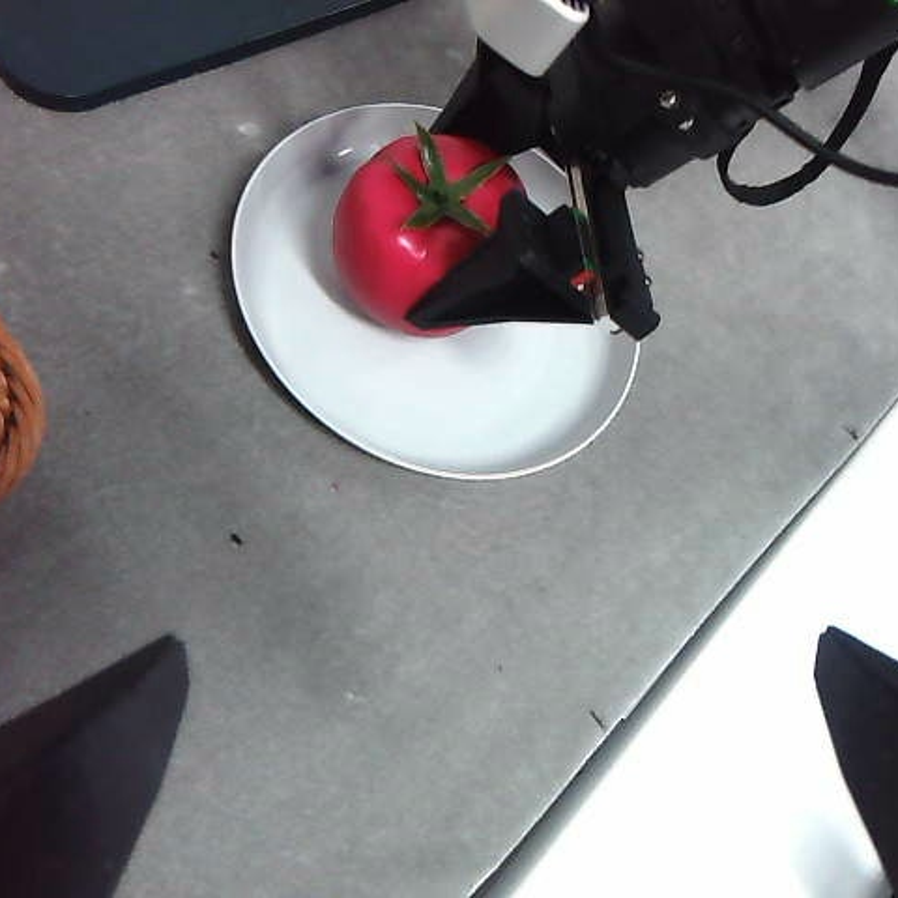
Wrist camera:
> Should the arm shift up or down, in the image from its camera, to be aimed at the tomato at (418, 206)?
I'd say up.
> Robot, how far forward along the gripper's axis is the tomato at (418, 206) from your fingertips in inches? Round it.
Approx. 9 in.
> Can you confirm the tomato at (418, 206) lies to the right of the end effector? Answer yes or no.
No.
